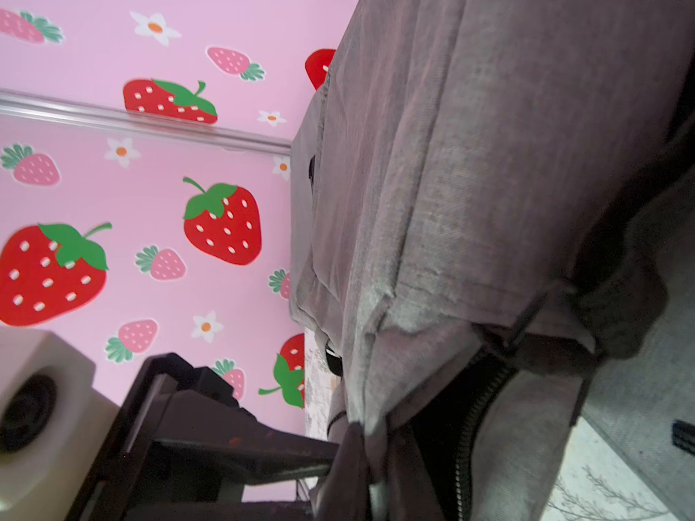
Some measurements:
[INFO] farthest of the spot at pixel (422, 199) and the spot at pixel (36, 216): The spot at pixel (36, 216)
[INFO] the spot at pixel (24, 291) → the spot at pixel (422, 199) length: 87.2 centimeters
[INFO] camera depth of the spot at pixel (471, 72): 7.5 centimeters
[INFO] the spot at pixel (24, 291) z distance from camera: 68.9 centimeters
